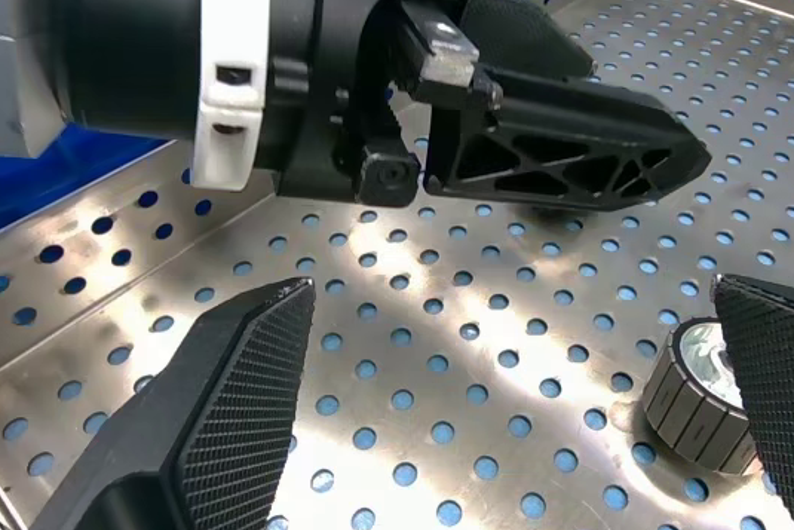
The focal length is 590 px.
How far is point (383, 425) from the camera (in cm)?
18.2
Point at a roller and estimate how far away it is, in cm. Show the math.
Location: (693, 385)
Edge pixels: (672, 334), (712, 471)
Size in the image = √((712 − 672)² + (471 − 334)²) = 143 px
True size ≈ 4.1 cm
Distance = focal length × true size ÷ size in the image = 590 × 4.1 ÷ 143 = 16.9 cm
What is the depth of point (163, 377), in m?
0.068
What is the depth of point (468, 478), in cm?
17.1
